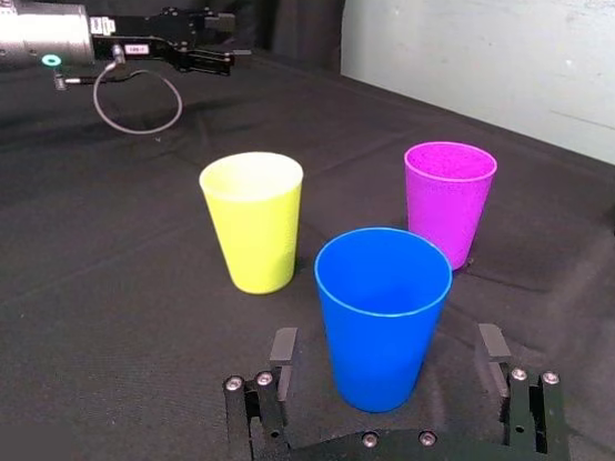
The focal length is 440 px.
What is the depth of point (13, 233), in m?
0.348
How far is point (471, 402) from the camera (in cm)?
23.6
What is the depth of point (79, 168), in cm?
44.3
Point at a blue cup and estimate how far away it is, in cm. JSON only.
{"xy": [382, 300], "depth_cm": 24.7}
